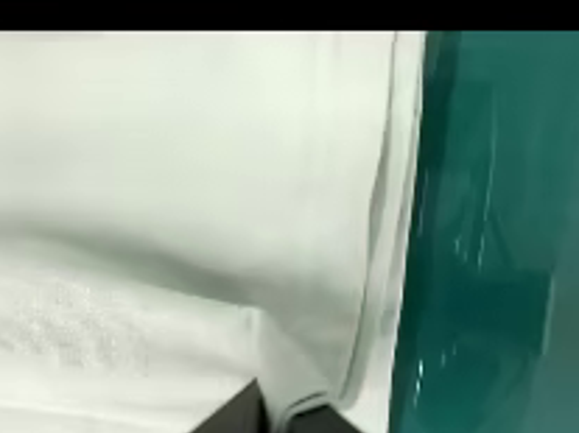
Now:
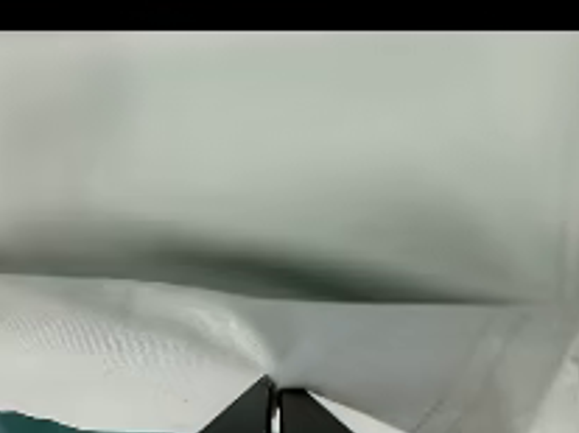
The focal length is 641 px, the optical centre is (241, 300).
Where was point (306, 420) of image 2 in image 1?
on the gripper
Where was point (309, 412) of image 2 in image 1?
on the gripper
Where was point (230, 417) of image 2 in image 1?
on the gripper
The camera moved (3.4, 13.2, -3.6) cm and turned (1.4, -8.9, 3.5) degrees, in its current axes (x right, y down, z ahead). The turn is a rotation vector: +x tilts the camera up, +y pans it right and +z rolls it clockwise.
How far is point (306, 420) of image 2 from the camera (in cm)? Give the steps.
Match in image 1: it moves with the camera, so can't triangulate
Estimated depth ≈ 13.9 cm
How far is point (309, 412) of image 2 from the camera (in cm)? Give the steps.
Match in image 1: it moves with the camera, so can't triangulate
Estimated depth ≈ 14.4 cm
